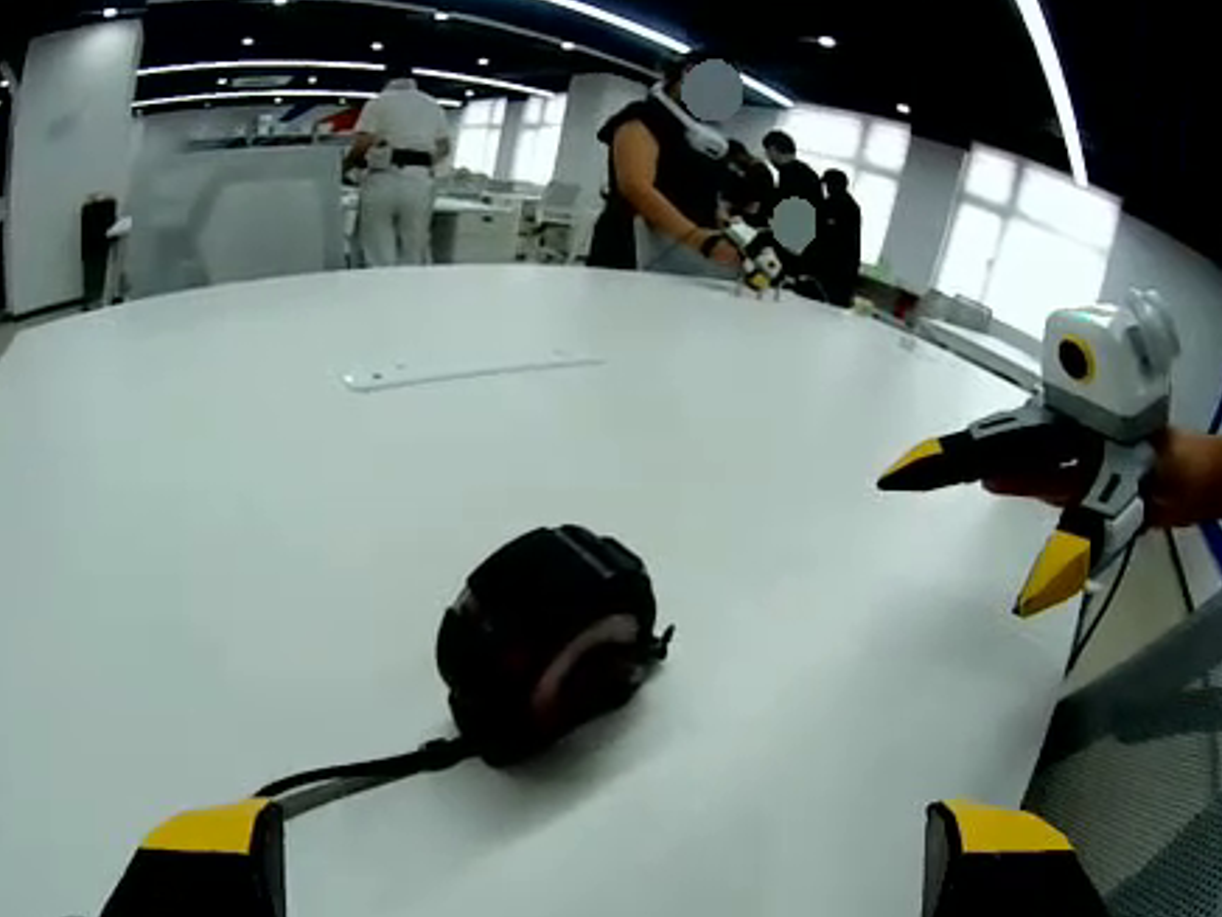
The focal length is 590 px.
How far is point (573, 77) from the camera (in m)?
5.029
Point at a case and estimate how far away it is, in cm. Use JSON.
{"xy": [550, 640], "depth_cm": 19.1}
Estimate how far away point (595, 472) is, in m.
0.441
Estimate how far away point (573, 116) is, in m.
5.160
